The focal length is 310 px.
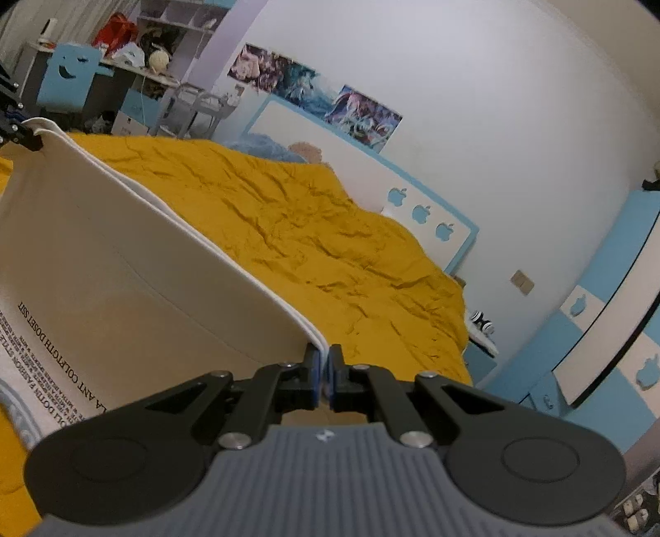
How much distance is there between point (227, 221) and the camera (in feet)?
3.015

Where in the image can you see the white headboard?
(330, 153)

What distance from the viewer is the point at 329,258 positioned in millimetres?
1029

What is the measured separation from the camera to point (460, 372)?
910mm

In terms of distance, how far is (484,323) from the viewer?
1.590 m

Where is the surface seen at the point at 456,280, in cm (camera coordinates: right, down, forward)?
(69.2, 0.0, 156.4)

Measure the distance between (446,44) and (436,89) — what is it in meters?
0.346

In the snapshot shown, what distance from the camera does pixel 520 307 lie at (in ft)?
5.486

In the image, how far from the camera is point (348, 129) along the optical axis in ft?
5.614

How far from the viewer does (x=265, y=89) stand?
177.3 centimetres

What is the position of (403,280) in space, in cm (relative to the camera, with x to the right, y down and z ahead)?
(30.7, 0.0, 121.6)

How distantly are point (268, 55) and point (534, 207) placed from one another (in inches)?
77.89

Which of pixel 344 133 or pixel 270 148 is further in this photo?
pixel 344 133

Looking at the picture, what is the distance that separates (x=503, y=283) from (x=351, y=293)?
1.232 meters

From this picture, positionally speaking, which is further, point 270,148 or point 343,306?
point 270,148

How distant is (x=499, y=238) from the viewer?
1.618 meters

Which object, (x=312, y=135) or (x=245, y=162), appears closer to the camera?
(x=245, y=162)

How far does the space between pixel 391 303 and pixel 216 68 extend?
2019 mm
